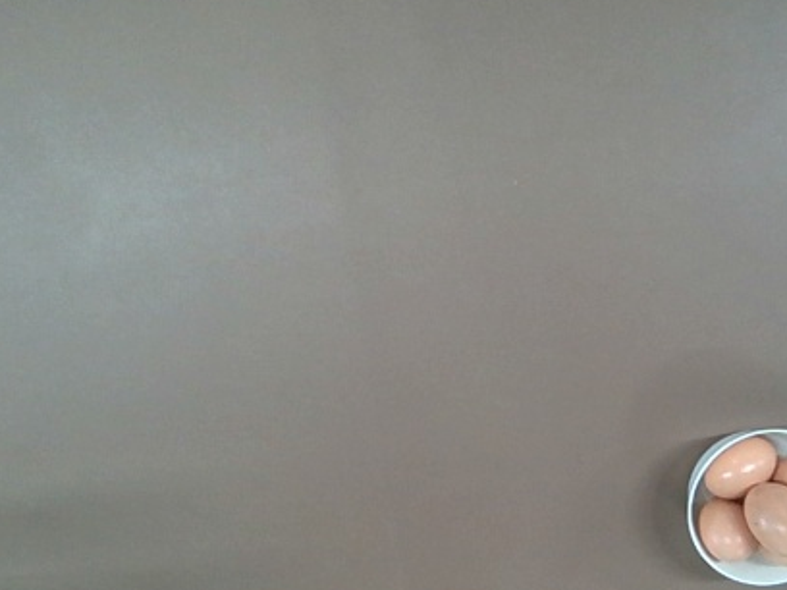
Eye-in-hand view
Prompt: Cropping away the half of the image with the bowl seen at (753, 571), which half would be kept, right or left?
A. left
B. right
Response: A. left

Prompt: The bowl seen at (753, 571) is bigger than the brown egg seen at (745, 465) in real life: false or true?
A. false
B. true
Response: B. true

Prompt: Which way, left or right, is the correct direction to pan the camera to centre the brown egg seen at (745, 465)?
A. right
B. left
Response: A. right

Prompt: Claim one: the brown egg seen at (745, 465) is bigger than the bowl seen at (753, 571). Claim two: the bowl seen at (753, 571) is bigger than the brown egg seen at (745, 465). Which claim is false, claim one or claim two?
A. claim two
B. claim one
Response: B. claim one

